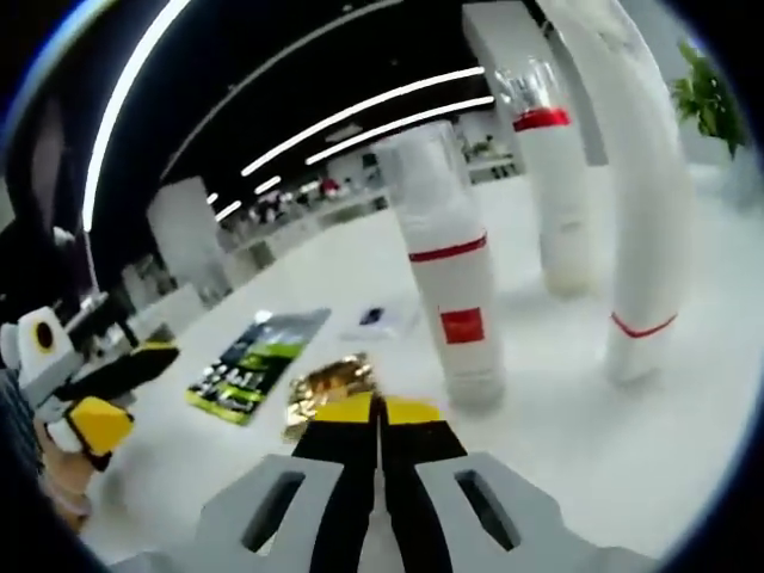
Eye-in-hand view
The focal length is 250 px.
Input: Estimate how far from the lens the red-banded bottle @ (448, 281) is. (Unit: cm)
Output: About 8.3 cm.
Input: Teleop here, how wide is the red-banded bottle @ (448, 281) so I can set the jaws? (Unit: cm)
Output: About 2.8 cm.
